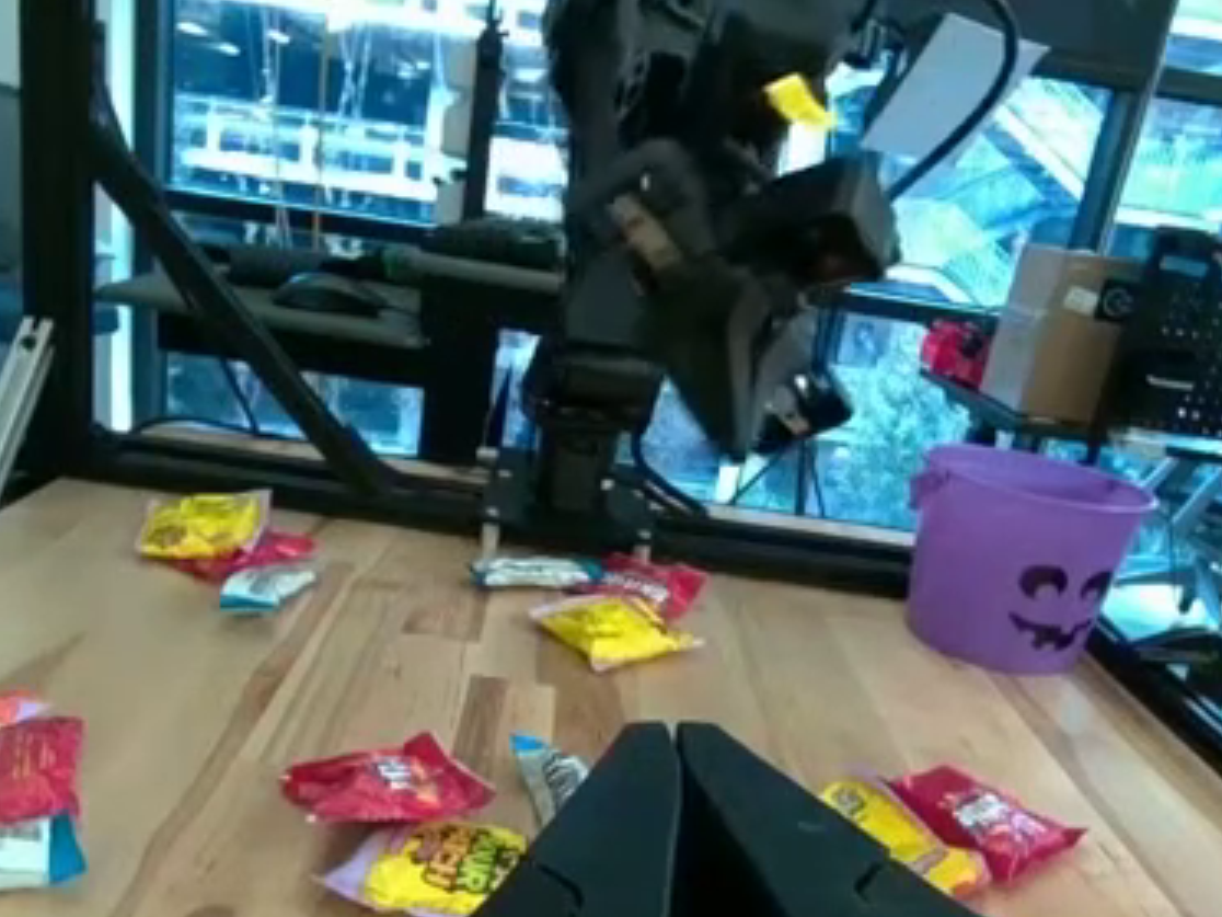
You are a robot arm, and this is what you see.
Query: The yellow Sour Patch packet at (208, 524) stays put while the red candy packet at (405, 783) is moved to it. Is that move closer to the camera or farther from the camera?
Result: farther
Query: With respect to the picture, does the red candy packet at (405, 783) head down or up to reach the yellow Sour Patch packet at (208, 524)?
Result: up
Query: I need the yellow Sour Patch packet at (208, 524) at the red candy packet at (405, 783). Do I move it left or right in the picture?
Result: right
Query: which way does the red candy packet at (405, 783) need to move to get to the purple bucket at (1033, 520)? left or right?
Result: right
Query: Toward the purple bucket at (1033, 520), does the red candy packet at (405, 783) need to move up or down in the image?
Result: up
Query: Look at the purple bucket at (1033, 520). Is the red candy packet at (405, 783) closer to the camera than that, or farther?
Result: closer
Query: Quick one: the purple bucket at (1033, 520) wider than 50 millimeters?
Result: yes
